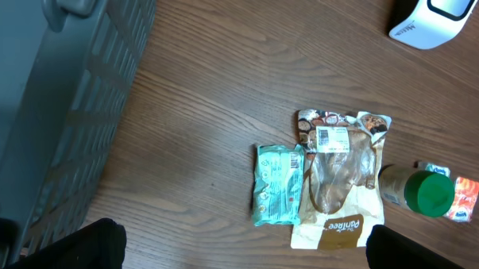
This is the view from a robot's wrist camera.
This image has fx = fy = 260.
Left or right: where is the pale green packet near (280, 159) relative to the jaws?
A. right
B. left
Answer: A.
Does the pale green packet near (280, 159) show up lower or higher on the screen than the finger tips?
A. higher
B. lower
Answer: A.
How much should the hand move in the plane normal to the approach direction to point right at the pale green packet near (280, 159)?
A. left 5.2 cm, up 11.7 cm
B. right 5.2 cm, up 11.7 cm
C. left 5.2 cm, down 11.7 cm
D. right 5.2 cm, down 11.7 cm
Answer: D.
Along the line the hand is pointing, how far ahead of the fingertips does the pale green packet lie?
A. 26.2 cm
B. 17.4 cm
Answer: A.
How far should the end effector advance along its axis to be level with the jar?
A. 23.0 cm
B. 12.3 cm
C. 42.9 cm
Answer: A.
